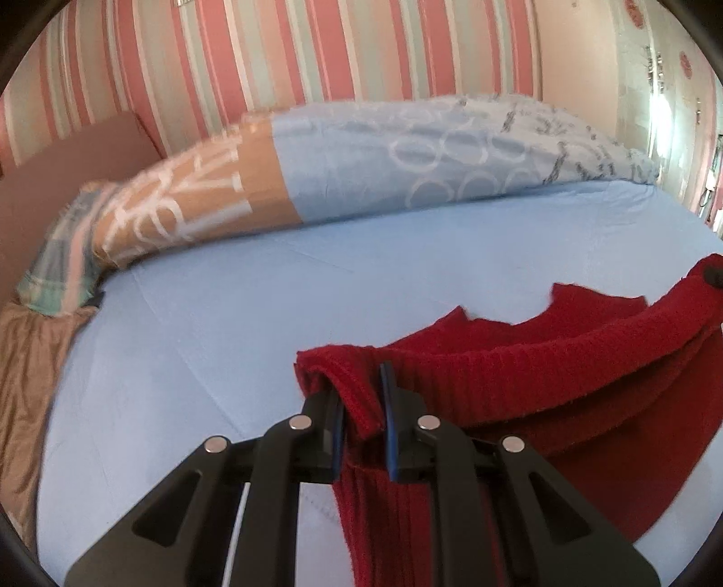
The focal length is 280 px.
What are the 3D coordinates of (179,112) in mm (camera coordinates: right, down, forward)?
(-950, -960, 975)

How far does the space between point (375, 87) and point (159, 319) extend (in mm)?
1334

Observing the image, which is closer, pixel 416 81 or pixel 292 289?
pixel 292 289

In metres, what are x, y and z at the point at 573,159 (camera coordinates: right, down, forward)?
(0.486, -0.315, 0.442)

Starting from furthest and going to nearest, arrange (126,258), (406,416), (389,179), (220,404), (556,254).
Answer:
(126,258)
(389,179)
(556,254)
(220,404)
(406,416)

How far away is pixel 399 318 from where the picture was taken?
0.31 m

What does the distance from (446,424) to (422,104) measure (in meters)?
0.78

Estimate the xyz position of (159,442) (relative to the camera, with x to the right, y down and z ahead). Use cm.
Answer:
(-23.1, 16.6, 22.2)

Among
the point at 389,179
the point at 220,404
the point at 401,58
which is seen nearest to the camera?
the point at 220,404

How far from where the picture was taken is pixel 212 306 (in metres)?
0.38

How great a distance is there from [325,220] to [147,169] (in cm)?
124.4

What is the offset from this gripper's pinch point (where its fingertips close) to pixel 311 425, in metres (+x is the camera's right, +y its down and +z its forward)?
(-0.015, 0.004, -0.054)

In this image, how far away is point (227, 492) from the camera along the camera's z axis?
0.178ft

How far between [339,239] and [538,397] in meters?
0.39

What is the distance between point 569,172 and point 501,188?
20.5cm

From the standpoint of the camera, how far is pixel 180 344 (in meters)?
0.33

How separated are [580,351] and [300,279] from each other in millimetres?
347

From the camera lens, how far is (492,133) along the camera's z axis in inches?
17.62

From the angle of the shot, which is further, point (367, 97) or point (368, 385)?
point (367, 97)

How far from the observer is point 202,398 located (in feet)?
0.87

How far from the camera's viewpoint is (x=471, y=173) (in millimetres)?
446

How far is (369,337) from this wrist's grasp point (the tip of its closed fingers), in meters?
0.17

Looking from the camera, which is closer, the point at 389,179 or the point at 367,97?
the point at 389,179

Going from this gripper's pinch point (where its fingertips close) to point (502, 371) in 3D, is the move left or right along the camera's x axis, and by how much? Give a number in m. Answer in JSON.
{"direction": "right", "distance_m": 0.072}

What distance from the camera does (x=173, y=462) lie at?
0.675 ft

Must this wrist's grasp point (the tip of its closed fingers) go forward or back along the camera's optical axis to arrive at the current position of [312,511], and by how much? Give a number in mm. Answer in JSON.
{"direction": "forward", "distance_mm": 45}

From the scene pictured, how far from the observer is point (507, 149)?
0.44m
